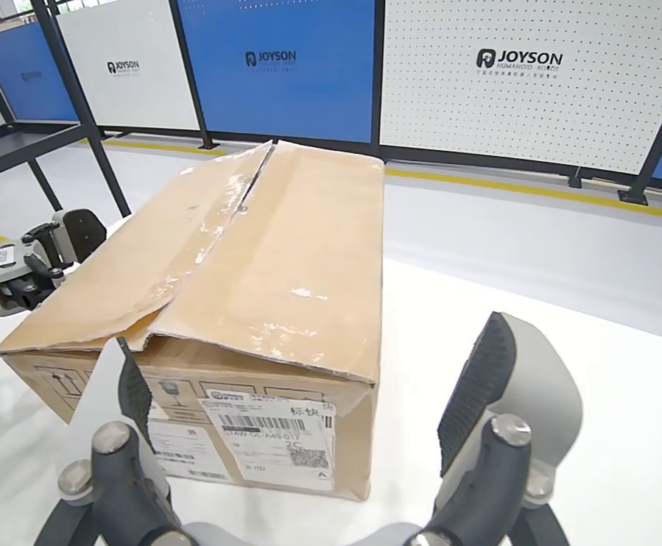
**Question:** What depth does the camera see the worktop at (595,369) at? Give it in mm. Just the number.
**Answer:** 372

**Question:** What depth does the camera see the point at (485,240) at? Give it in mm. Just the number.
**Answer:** 1656

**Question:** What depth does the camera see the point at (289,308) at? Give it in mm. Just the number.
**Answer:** 213

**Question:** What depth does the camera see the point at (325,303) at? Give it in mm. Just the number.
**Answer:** 220

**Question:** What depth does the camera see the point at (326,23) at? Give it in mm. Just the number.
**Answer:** 2162

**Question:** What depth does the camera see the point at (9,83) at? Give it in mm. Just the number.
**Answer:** 3173

